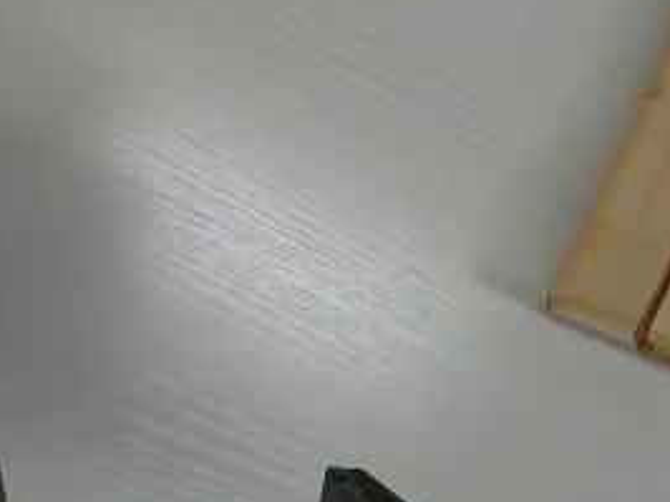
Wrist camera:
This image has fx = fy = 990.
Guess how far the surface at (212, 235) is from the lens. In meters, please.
0.323 meters
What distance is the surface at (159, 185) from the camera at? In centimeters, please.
31.7 centimeters
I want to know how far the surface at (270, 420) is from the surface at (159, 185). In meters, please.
0.087 meters
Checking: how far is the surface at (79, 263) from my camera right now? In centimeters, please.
31.2 centimeters
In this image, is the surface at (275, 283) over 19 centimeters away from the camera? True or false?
true
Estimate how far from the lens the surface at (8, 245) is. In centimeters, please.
30.6 centimeters
